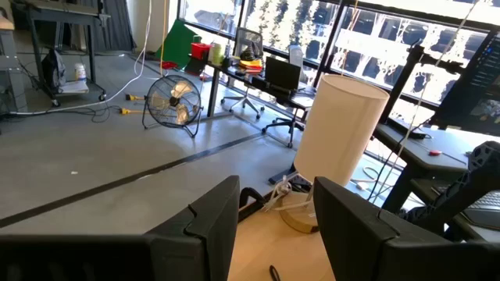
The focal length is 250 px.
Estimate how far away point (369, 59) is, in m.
3.108
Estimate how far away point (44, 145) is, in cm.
207.5
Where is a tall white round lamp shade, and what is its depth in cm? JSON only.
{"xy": [340, 129], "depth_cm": 55.9}
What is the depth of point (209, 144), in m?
2.732
